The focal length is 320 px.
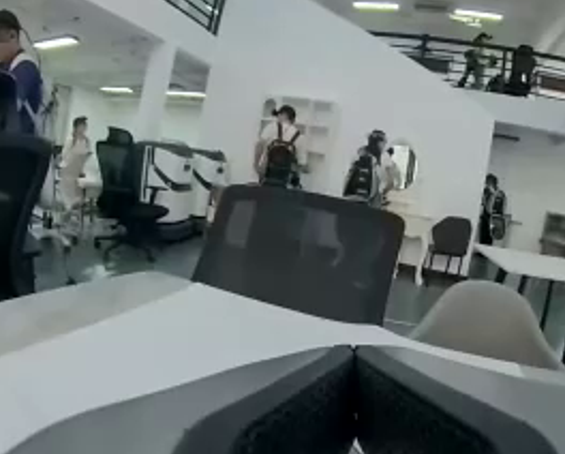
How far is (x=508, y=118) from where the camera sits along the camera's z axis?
11.835 ft

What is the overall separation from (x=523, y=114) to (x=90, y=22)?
5876mm

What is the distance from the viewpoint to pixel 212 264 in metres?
0.75

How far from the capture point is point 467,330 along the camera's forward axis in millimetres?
735

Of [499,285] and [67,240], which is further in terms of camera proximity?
[67,240]

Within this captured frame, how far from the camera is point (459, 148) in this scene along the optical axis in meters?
3.10

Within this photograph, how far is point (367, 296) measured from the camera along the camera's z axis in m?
0.63

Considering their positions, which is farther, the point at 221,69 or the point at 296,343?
the point at 221,69

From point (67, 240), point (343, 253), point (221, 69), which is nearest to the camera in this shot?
point (343, 253)

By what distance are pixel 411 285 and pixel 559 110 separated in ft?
11.24

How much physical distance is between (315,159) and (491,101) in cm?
269.4

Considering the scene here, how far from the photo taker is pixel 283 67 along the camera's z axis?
145.90 inches

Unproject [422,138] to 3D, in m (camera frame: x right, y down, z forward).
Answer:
(1.531, -0.980, 3.232)

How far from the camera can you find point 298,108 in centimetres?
362.4

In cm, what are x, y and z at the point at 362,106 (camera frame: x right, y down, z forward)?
(88.3, -138.1, 341.5)

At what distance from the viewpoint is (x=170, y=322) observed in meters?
0.57

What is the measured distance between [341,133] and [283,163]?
96.0 cm

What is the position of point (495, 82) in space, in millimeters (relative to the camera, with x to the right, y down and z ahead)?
(3226, -2227, 3939)

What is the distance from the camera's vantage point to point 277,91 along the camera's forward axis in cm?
375.6

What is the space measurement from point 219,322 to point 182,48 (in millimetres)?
4152

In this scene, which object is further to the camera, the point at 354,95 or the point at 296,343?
the point at 354,95

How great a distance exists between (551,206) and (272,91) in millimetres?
4557

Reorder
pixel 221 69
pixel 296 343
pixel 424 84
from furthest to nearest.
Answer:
pixel 221 69 → pixel 424 84 → pixel 296 343
